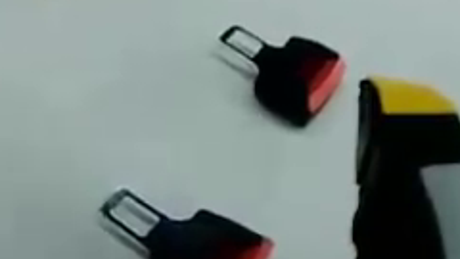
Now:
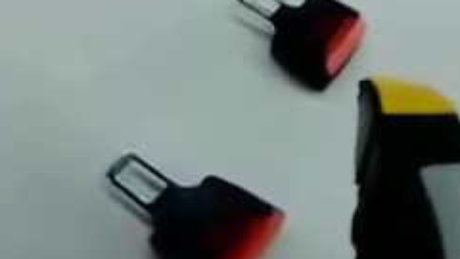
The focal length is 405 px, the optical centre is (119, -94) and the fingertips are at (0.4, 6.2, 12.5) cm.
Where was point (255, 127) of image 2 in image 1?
[241, 162]
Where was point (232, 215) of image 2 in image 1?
[224, 246]
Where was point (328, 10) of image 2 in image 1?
[310, 51]
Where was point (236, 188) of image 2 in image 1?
[226, 221]
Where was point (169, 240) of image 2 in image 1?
out of view
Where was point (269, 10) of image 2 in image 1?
[252, 51]
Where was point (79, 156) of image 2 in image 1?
[71, 191]
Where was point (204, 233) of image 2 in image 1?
out of view
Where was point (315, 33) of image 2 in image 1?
[297, 73]
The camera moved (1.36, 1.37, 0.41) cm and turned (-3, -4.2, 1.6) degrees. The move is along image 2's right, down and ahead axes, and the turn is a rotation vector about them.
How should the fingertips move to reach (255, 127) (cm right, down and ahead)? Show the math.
Same point in image 1: (241, 162)
Lens distortion: too large to triangulate
Estimated depth ≈ 19.0 cm
Right of the camera ≈ 7.5 cm
Down from the camera ≈ 12.2 cm
Offset = (right, down, depth) - fingertips = (7.5, 12.2, 19.0) - (0.4, 6.2, 12.5) = (7.1, 6.0, 6.5) cm
Would the fingertips close on that exact spot? no
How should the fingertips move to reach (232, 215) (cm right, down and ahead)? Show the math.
Same point in image 1: (224, 246)
Lens distortion: too large to triangulate
Estimated depth ≈ 13.1 cm
Right of the camera ≈ 4.8 cm
Down from the camera ≈ 13.2 cm
Offset = (right, down, depth) - fingertips = (4.8, 13.2, 13.1) - (0.4, 6.2, 12.5) = (4.4, 7.0, 0.6) cm
Would the fingertips close on that exact spot? no
